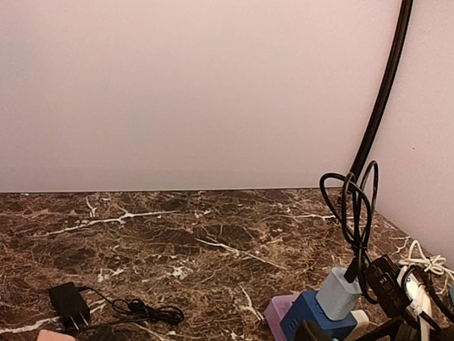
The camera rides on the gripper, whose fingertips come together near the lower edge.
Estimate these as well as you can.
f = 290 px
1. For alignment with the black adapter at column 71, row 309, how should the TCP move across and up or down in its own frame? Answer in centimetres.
15.2 centimeters left, 16.1 centimeters down
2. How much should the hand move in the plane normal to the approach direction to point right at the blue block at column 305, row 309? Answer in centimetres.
11.2 centimeters right, 15.5 centimeters down
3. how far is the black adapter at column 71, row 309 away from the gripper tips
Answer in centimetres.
26.5 centimeters
